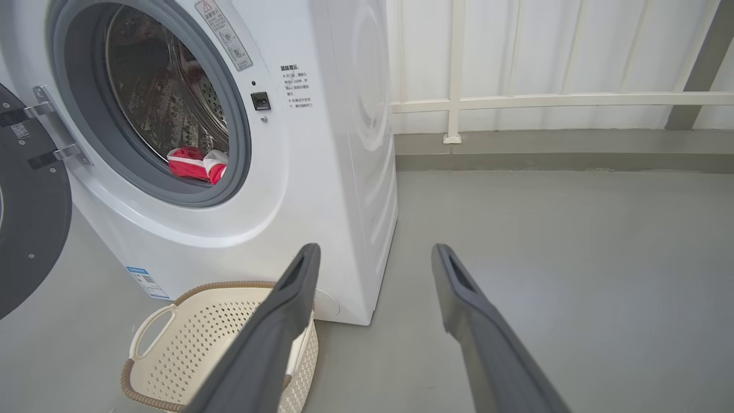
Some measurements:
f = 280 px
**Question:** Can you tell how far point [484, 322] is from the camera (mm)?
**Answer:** About 72 millimeters.

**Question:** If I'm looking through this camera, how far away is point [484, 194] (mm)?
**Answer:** About 1007 millimeters.

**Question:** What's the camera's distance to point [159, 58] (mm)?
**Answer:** About 649 millimeters.

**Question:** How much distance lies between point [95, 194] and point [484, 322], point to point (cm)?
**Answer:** About 71.5 centimeters.

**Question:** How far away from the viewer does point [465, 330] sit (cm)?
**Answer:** About 7.7 centimeters.

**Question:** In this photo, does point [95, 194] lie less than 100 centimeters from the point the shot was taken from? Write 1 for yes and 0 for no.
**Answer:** 1

